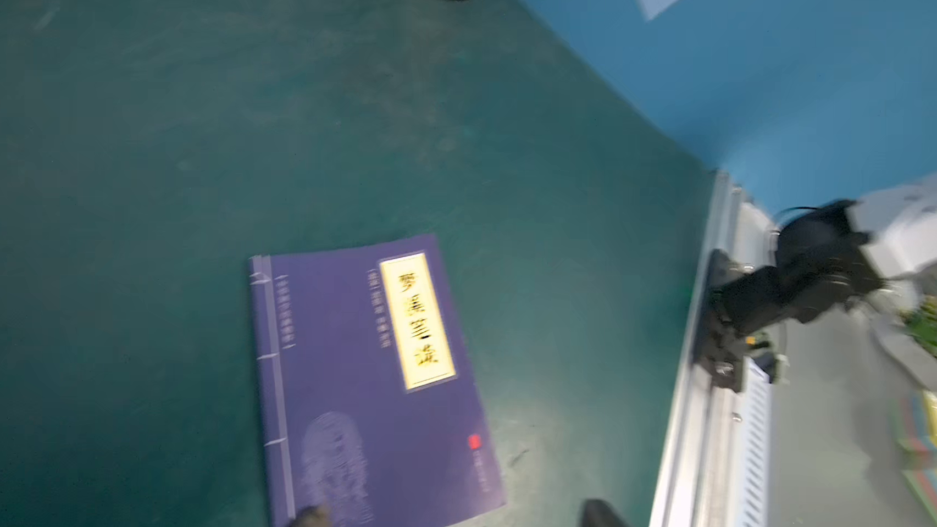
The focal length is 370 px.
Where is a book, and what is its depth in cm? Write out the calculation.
Location: (360, 397)
Endpoints: (261, 414), (476, 386)
Size in pixels = √((476 - 261)² + (414 - 386)²) = 217 px
Real size ≈ 13.6 cm
Distance = focal length × real size / size in pixels = 370 × 13.6 / 217 = 23.2 cm
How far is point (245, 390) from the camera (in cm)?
21.4
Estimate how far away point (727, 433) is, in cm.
36.1
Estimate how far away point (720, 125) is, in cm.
53.5
